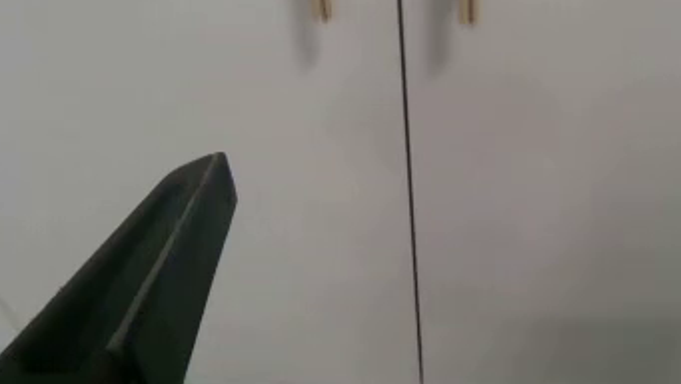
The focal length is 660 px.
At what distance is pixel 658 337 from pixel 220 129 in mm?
406

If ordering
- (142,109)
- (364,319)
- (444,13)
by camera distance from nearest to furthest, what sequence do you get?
(444,13), (142,109), (364,319)

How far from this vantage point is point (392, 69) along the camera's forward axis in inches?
15.43

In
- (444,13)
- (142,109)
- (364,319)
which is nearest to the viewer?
(444,13)

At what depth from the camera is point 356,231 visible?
1.636 feet

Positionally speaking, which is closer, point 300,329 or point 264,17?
point 264,17

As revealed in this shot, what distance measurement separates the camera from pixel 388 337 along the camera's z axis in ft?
1.948

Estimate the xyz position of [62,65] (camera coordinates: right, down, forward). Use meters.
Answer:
(-0.171, -0.079, 0.430)

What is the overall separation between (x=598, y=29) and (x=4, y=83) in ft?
1.221

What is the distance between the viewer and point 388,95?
1.334ft

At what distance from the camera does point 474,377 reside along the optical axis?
622 millimetres

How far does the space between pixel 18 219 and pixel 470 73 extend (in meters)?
0.377

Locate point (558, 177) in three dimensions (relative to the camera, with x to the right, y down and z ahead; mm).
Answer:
(148, -10, 430)

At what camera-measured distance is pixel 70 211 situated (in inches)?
20.80

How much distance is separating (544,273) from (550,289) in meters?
0.022

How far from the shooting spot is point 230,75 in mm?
415

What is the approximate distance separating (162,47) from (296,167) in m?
0.116

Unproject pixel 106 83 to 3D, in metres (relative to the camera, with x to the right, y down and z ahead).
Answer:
(-0.146, -0.069, 0.434)

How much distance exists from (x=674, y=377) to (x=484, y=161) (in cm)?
33.1

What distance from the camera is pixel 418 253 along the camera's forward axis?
1.658 feet

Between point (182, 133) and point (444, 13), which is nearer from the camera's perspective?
point (444, 13)

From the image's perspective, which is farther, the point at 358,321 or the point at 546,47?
the point at 358,321

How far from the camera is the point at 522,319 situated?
547 millimetres
